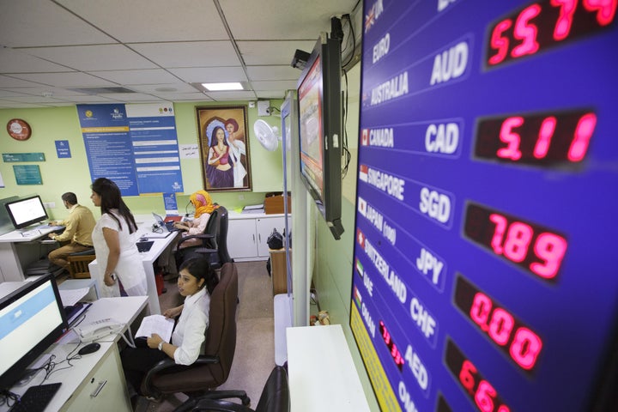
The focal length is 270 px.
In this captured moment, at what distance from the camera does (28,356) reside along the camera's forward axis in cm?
136

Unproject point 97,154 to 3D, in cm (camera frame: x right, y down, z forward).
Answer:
(-327, -79, 421)

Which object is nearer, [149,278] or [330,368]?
[330,368]

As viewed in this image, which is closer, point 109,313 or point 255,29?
point 255,29

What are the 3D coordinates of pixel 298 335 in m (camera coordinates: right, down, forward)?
(-0.06, 0.71, 1.49)

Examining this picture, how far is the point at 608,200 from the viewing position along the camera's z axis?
25cm

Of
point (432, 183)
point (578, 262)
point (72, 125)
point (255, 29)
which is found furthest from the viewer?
point (72, 125)

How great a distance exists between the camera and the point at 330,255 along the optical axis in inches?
83.6

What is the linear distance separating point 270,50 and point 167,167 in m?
3.12

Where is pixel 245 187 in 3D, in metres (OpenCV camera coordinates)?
(-1.03, -0.30, 4.39)

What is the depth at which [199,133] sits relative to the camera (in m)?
4.19

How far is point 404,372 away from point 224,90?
339cm

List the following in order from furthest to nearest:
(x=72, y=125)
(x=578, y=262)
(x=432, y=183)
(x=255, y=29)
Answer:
(x=72, y=125) > (x=255, y=29) > (x=432, y=183) > (x=578, y=262)

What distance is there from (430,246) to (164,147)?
4.53 m

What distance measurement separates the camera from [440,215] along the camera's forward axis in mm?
515

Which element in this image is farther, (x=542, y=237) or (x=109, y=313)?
(x=109, y=313)

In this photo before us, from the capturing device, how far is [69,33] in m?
1.46

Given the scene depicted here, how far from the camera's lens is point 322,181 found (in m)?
0.92

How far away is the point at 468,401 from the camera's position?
0.45 m

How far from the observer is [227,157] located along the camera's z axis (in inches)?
168

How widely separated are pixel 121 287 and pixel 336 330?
83.0 inches

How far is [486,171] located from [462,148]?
0.22ft

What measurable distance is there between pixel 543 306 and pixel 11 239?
5104 millimetres
